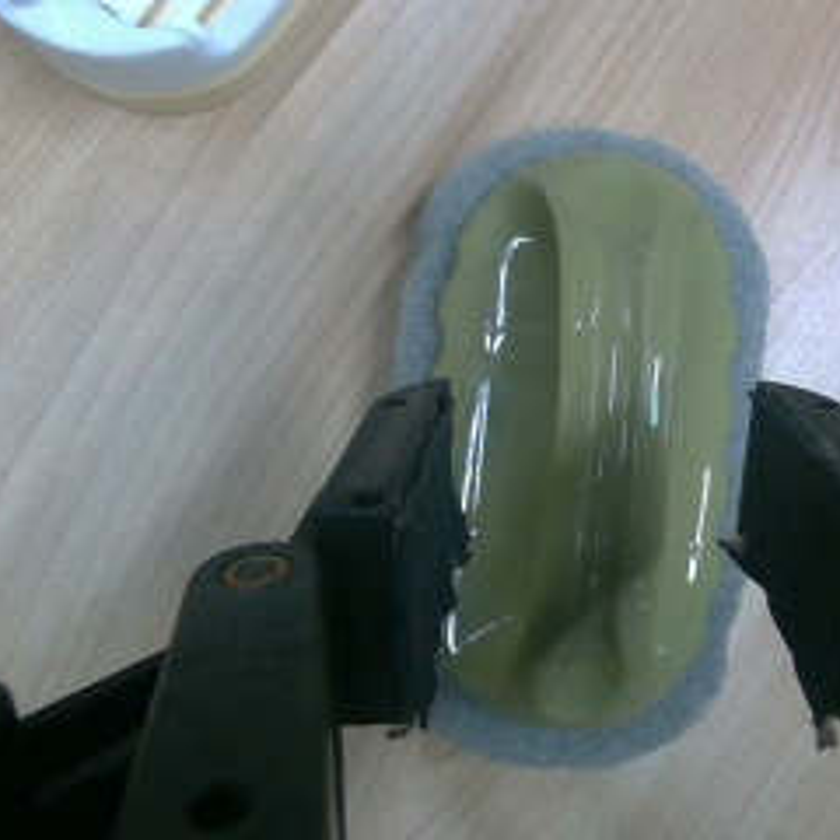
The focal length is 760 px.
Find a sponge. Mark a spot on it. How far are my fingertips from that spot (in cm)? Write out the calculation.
Where the fingertips would meet: at (597, 470), depth: about 11.4 cm
Sponge: at (575, 698), depth: about 14.3 cm
Ahead = object depth - fingertip depth = 14.3 - 11.4 = 2.9 cm
Right of the fingertips: about -0.1 cm
Down from the fingertips: about 4.5 cm
Distance = sqrt(ahead^2 + right^2 + down^2) = sqrt(2.9^2 + (-0.1)^2 + 4.5^2) = 5.4 cm
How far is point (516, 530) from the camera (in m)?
0.146
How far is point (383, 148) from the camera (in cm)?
18.2
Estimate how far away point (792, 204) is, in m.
0.189
